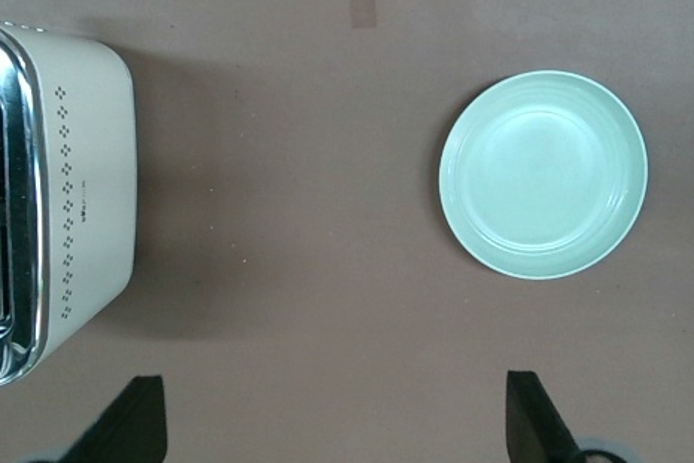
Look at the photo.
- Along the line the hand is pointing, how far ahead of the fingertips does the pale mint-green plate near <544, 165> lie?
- About 395 mm along the axis.
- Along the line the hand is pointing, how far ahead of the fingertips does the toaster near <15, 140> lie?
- About 204 mm along the axis.
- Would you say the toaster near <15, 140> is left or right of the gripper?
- The answer is left.
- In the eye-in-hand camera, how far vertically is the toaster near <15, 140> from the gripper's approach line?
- The toaster near <15, 140> is 62 mm up.
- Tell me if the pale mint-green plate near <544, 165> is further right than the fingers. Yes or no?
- Yes
